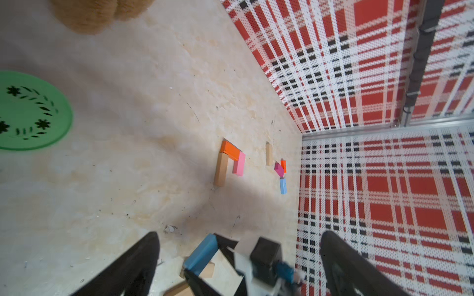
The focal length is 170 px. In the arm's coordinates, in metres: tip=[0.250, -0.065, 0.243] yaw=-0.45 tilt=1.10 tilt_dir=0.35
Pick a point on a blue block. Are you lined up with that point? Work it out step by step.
Blue block: at (200, 258)
Going straight down, the gripper lands at: (104, 209)
Offset right in the image ≈ 0.102 m
Offset up in the image ≈ -0.068 m
Image right, in the arm's axes = (cos(yaw), sin(yaw)) = (cos(-0.45), sin(-0.45)) = (0.900, -0.435)
Image up, in the arm's axes = (-sin(yaw), cos(yaw)) = (0.435, 0.900)
Move = offset right × image right + offset up × image up = 0.102 × (0.900, -0.435) + (-0.068) × (0.435, 0.900) = (0.062, -0.106) m
Target = tip + move = (0.250, -0.065) + (0.062, -0.106) = (0.312, -0.171) m
Length of the move = √(0.062² + (-0.106)²) = 0.123 m
Lined up (within 0.02 m)? 0.123 ≥ 0.02, so no
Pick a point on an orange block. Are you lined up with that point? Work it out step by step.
Orange block: at (229, 149)
Going straight down, the gripper lands at: (104, 209)
Offset right in the image ≈ 0.239 m
Offset up in the image ≈ 0.117 m
Image right, in the arm's axes = (cos(yaw), sin(yaw)) = (cos(-0.45), sin(-0.45)) = (0.900, -0.435)
Image up, in the arm's axes = (-sin(yaw), cos(yaw)) = (0.435, 0.900)
Move = offset right × image right + offset up × image up = 0.239 × (0.900, -0.435) + 0.117 × (0.435, 0.900) = (0.266, 0.001) m
Target = tip + move = (0.250, -0.065) + (0.266, 0.001) = (0.516, -0.064) m
Length of the move = √(0.266² + 0.001²) = 0.266 m
Lined up (within 0.02 m)? 0.266 ≥ 0.02, so no
